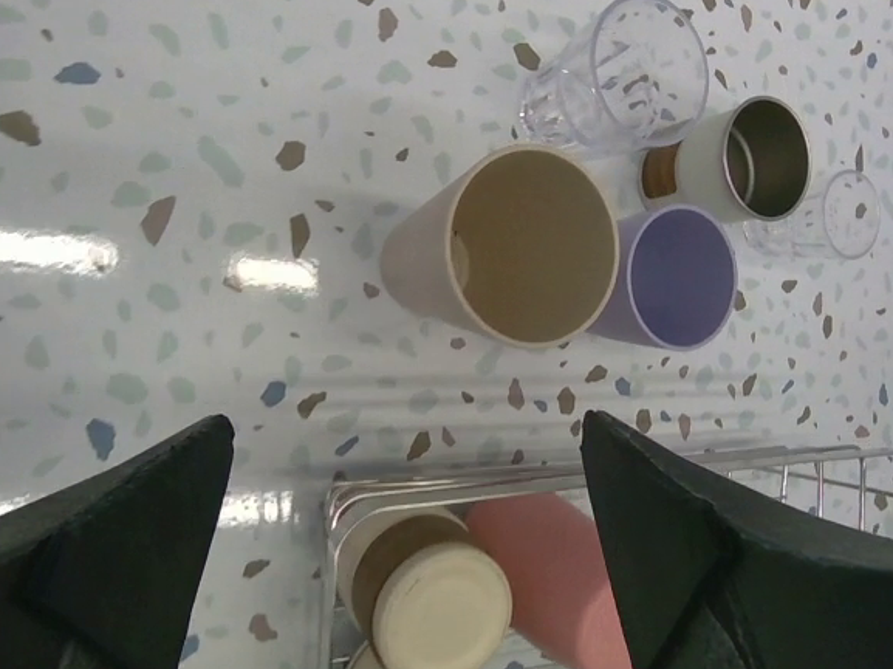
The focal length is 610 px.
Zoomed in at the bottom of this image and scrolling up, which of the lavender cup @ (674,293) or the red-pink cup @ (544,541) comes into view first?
the red-pink cup

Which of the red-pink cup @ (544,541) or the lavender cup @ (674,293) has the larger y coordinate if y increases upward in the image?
the lavender cup

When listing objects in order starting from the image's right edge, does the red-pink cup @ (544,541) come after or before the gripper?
before

